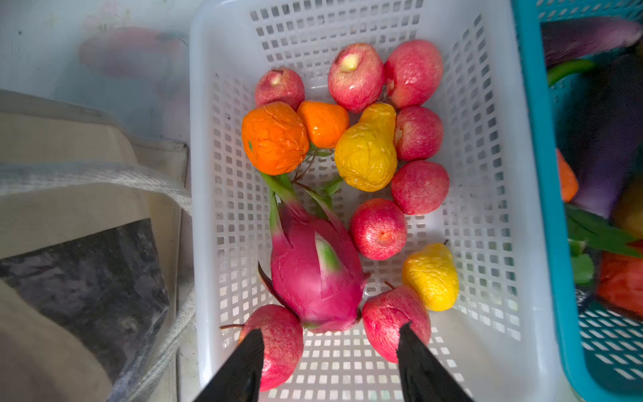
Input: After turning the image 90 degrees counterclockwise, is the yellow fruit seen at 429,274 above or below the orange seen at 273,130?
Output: above
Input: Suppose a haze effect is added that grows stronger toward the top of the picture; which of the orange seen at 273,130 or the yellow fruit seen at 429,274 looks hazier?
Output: the orange
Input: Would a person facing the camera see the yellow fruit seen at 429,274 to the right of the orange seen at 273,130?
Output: no
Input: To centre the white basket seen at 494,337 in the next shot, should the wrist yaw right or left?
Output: right
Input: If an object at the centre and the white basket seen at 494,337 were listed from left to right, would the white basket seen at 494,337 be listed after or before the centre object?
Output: after
